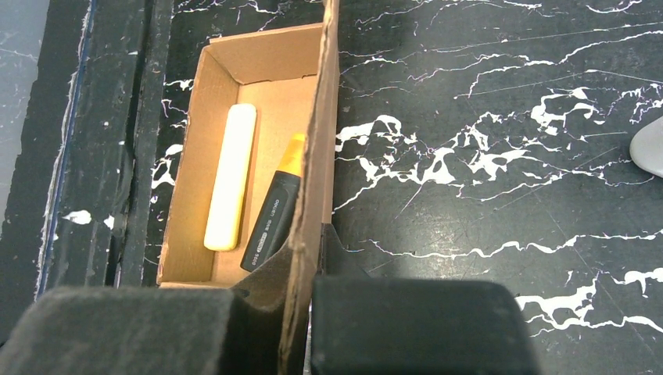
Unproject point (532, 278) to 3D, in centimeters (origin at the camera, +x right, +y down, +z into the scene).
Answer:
(13.1, 5.7, 21.9)

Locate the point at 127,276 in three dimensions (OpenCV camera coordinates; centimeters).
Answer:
(-17.4, 7.3, 28.5)

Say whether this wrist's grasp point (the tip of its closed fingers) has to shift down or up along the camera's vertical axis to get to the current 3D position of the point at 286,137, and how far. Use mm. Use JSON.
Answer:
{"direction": "up", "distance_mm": 60}

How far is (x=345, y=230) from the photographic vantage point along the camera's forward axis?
25.1cm

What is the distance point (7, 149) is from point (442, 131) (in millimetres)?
417

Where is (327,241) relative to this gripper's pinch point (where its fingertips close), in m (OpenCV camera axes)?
(0.006, 0.000, -0.032)

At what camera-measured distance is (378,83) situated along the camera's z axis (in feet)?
0.892

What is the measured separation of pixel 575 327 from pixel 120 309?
0.257m

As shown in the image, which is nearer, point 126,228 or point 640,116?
point 640,116

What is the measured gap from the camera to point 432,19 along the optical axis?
0.275 m

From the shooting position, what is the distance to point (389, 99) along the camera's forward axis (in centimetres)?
26.7

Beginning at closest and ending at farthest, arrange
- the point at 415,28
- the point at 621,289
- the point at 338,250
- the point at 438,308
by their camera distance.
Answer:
the point at 438,308 → the point at 338,250 → the point at 621,289 → the point at 415,28

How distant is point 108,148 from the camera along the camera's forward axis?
31.7 cm

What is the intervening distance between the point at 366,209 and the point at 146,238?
0.612 ft

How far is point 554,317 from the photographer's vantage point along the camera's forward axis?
0.212 m

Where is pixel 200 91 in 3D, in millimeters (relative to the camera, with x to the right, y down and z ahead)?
(-96, -73, 247)

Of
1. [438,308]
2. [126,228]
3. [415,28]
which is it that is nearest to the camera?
[438,308]

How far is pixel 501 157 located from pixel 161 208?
0.896 ft

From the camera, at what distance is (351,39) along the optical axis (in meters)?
0.286

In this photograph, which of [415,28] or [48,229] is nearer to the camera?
[415,28]

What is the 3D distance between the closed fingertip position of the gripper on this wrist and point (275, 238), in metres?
0.092

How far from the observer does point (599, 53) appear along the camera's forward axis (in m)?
0.242

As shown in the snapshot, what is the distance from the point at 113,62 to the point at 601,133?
16.96 inches

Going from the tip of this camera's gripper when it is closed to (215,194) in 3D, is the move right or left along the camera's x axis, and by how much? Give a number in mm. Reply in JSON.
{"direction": "left", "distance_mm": 78}

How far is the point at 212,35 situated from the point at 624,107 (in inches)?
13.32

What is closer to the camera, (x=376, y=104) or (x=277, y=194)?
(x=277, y=194)

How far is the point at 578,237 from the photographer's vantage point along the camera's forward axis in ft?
0.719
